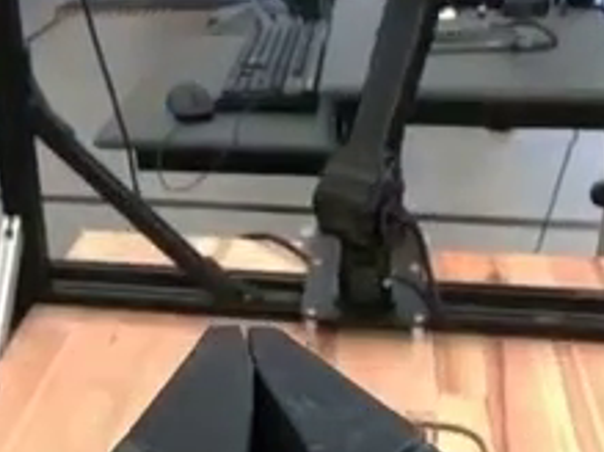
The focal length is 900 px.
1. Of the two, the desk near (x=478, y=37) and the spot at pixel (x=23, y=362), which is closest to the camera?
spot at pixel (x=23, y=362)
2. What depth would a depth sensor at the camera report for the spot at pixel (x=566, y=186), in m?
3.45
3. In this image, which is closer: the spot at pixel (x=202, y=139) or the spot at pixel (x=597, y=376)?
spot at pixel (x=597, y=376)
